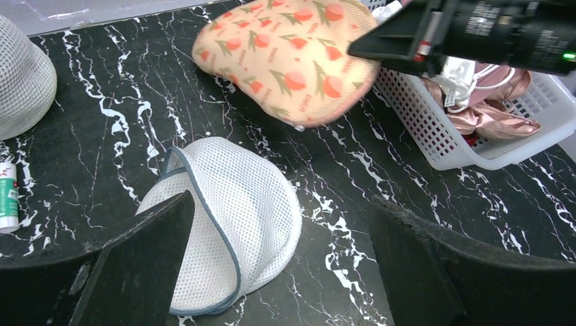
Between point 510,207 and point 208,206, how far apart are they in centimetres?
48.4

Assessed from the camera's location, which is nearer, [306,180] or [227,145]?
[227,145]

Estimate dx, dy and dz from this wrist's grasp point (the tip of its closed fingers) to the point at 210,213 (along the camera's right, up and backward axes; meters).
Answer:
(-0.069, -0.028, -0.141)

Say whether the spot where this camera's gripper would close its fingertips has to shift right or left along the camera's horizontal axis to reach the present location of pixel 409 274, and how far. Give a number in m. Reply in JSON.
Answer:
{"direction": "right", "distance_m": 0.045}

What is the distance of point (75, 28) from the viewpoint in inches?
18.15

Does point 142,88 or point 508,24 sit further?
point 142,88

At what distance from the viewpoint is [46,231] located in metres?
0.334

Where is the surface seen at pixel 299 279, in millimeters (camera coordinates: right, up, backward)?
(21, -142, -367)

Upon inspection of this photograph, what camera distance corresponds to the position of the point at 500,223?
46.0 centimetres

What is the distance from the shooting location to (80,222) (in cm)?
34.5

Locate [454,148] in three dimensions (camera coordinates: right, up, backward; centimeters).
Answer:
(23.4, 2.4, -39.9)

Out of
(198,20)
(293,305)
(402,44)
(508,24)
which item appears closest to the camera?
(508,24)

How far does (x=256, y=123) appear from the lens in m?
0.451

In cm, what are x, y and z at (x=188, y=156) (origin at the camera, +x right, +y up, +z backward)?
(-10.5, 1.0, -32.6)

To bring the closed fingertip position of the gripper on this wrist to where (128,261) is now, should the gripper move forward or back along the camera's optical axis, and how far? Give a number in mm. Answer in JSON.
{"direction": "back", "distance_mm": 61}

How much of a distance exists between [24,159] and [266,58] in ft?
1.078

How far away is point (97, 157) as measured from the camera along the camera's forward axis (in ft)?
1.253

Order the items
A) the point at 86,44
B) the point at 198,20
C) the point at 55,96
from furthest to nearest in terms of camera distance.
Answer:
the point at 198,20, the point at 86,44, the point at 55,96

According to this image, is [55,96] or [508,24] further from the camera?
[55,96]

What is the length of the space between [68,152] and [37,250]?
124mm

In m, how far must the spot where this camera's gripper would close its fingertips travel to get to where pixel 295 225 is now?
0.215

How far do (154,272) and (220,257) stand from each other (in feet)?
0.737

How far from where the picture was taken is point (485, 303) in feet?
0.204

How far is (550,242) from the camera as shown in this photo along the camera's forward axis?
18.20 inches

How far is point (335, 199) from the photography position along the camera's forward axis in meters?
0.422

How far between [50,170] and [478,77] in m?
0.599

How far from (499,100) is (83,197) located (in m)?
0.663
